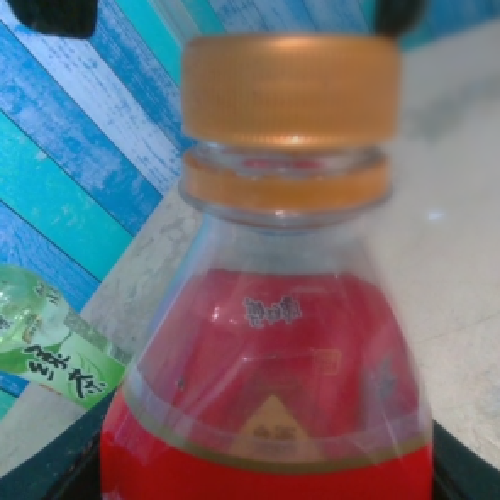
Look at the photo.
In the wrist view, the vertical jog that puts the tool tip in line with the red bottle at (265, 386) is 3.2 centimetres up.
